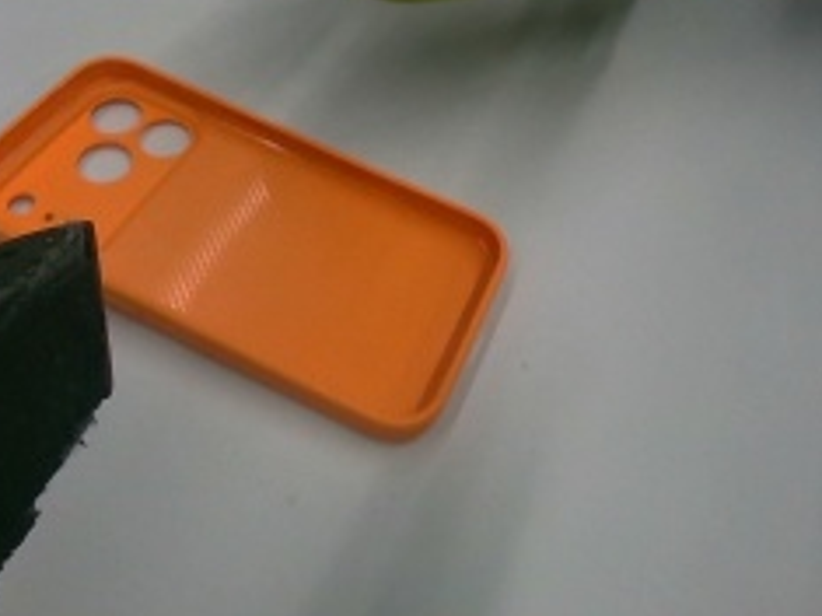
Sliding the orange case near (281, 257) straight sideways out of the frame, which way is the longer trip, right or left? Answer in JSON.
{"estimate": "right"}
If the orange case near (281, 257) were pushed directly away from the centre of the photo, which way would it move in the image, left or right? Answer in JSON.
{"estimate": "left"}
